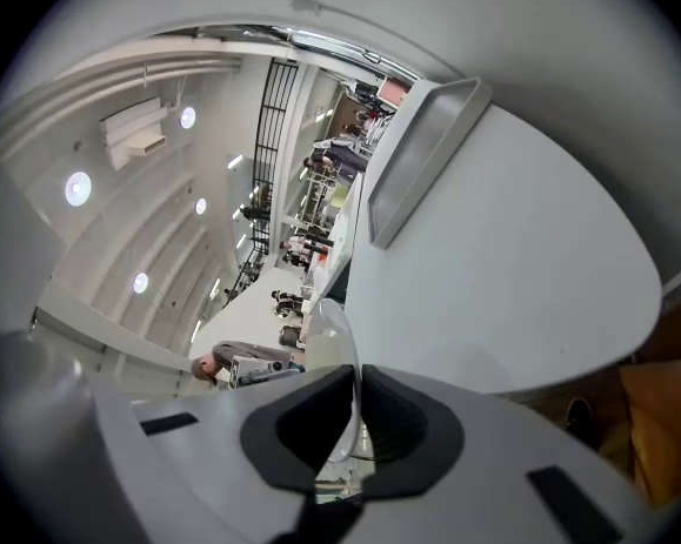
Comparing the spot at 234,313 and the spot at 362,358, the smaller distance from the camera belongs to the spot at 362,358.
Between the spot at 362,358 and the spot at 424,260, the distance is 248 mm.
Looking through the camera, the spot at 424,260 is about 264 mm away.
Between the spot at 361,248 and the spot at 441,276, the one closer to the camera is the spot at 441,276.
Comparing how far the spot at 361,233 and the spot at 291,120 are from the camera, the farther is the spot at 291,120.
